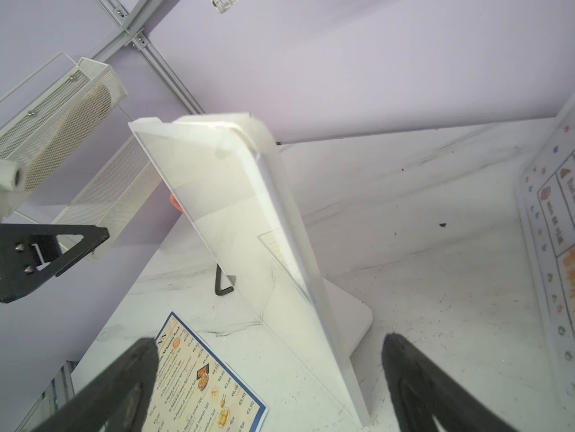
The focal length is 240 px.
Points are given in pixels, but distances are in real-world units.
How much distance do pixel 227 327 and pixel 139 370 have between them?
357 mm

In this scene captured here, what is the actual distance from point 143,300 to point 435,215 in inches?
24.66

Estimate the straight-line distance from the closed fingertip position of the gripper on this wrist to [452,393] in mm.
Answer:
58

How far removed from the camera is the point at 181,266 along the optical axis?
1.882ft

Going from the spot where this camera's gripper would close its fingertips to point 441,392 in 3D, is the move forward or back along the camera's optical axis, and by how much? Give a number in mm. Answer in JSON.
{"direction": "back", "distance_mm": 25}

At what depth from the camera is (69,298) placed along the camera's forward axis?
1.869 feet

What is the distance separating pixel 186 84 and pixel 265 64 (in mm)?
308

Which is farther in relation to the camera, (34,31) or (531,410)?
(34,31)

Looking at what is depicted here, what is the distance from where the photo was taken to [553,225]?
0.249 metres

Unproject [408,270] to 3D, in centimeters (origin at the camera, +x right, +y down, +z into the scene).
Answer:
(15.3, 6.5, 32.6)

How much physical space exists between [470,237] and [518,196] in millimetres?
70

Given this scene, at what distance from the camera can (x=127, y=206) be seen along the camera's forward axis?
1.702 ft

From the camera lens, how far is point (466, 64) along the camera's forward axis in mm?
364

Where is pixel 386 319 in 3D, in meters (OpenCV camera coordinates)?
(0.118, 0.116, 0.306)

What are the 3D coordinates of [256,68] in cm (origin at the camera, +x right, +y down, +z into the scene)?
(-7.1, -30.6, 53.1)

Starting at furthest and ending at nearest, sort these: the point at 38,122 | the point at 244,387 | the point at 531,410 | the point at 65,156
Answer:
the point at 38,122 → the point at 65,156 → the point at 244,387 → the point at 531,410

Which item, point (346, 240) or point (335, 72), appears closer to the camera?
point (346, 240)

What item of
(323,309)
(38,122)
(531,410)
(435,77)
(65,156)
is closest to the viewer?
(323,309)

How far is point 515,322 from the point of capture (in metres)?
0.256

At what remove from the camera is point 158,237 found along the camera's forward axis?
2.329 ft

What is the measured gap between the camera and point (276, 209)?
0.319 feet

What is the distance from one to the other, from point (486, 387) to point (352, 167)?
1.104 feet

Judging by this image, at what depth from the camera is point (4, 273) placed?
7.76 inches

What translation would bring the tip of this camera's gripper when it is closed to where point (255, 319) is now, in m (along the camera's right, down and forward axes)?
(-0.046, 0.107, 0.298)

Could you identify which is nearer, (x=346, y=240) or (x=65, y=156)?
(x=346, y=240)

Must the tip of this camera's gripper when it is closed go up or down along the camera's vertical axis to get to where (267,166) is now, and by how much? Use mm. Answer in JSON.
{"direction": "up", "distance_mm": 66}

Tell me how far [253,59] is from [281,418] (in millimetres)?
588
